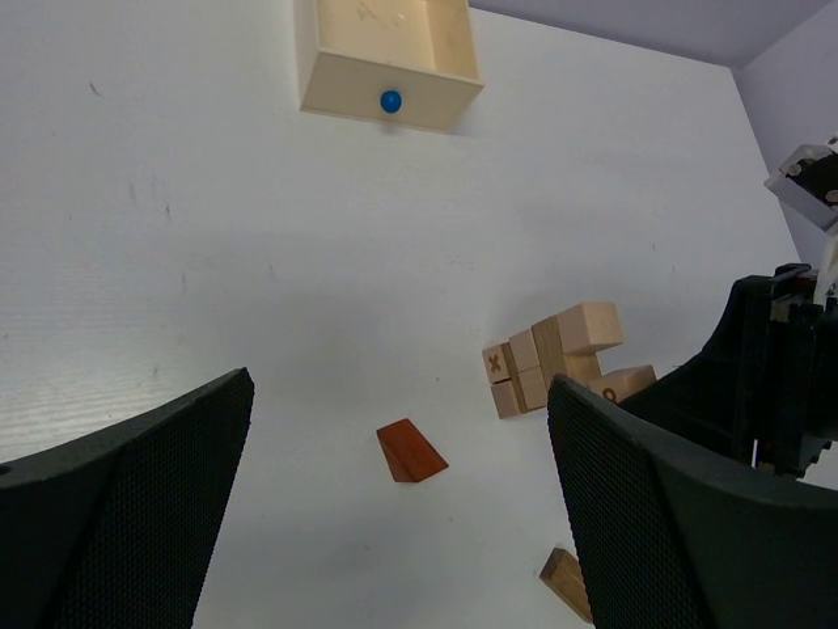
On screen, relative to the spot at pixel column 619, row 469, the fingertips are higher.
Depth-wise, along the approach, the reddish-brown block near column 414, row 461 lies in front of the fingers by 7.7 centimeters.
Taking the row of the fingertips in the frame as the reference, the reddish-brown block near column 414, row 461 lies below it.
